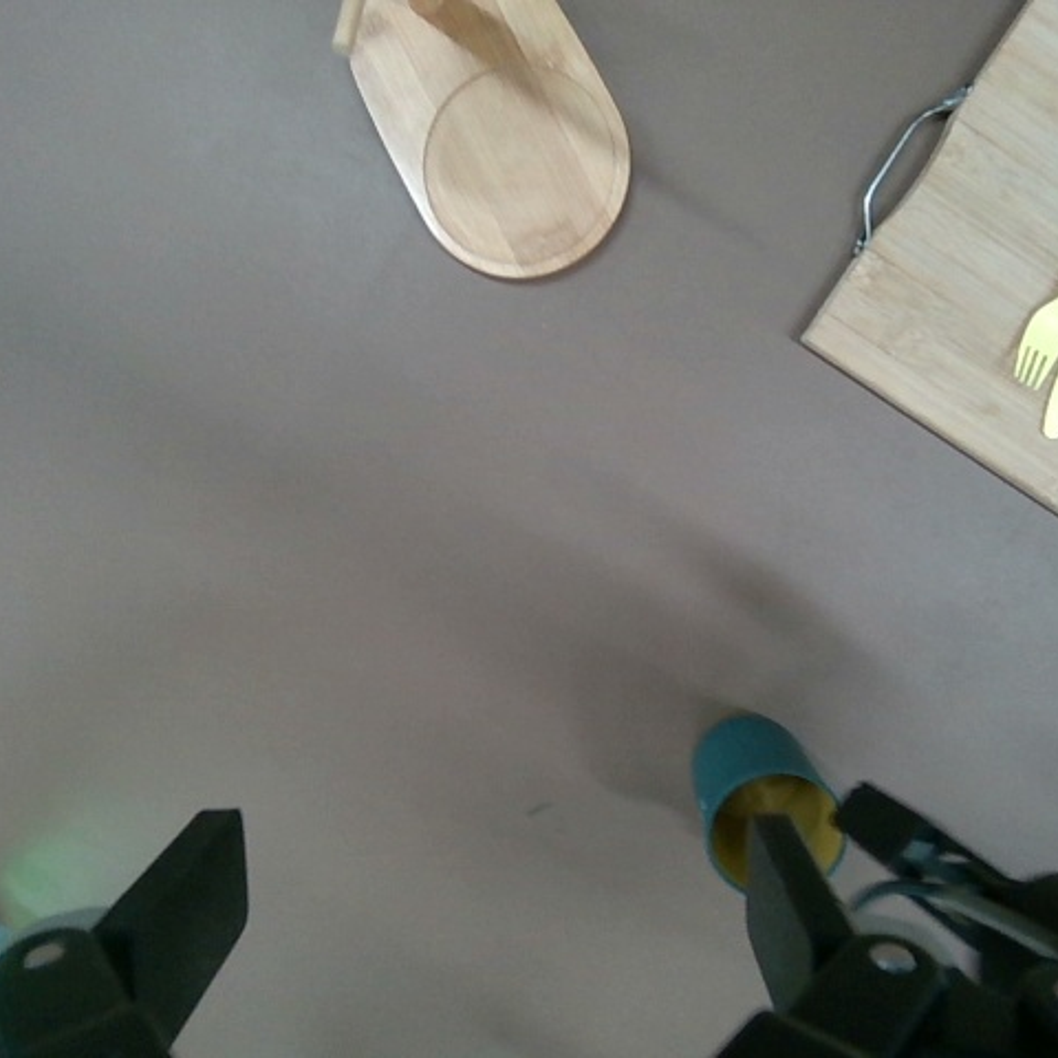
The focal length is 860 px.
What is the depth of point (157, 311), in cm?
56.3
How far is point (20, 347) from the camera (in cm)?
57.0
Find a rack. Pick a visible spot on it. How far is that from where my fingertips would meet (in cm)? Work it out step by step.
Where the fingertips would meet: pixel (495, 861), depth ≈ 16.4 cm
Rack: pixel (499, 142), depth ≈ 52.9 cm
Ahead = object depth - fingertip depth = 52.9 - 16.4 = 36.5 cm
Right of the fingertips ≈ -2.1 cm
Down from the fingertips ≈ -30.8 cm
Total distance = √(ahead² + right² + down²) = √(36.5² + (-2.1)² + (-30.8)²) = 47.8 cm
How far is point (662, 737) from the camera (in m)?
0.585
